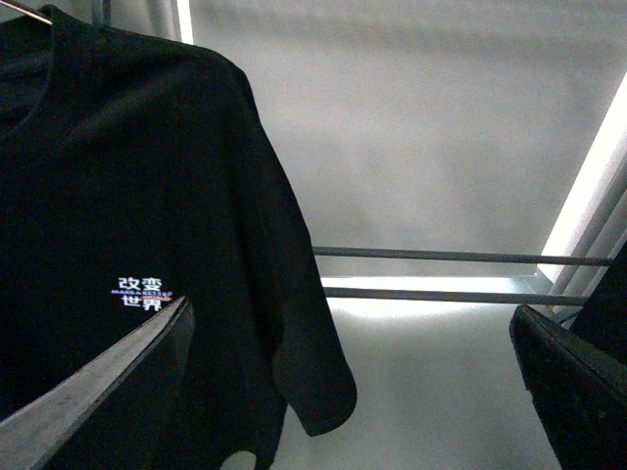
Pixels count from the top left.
What's the depth of point (546, 356) in this frame, in cm? Digits only. -> 8.5
Estimate the real-world distance between point (102, 99) and point (79, 155). Give it in cm. Digits only. -> 4.3
For this image, determine the depth of point (146, 158). Give it in cm. Digits only. -> 27.2
Say the depth of point (222, 104). Give it in cm. Digits only. -> 25.7
Between point (227, 105) and point (146, 158), how far is it, in cm? Digits only. -> 6.9
Could you estimate how far point (141, 125) is from the camera, in cm? Digits only. -> 25.6
Report the depth value at point (79, 155). Give it in cm. Digits only. -> 26.2
Quick one: depth of point (227, 105), in cm? Digits only. -> 25.8
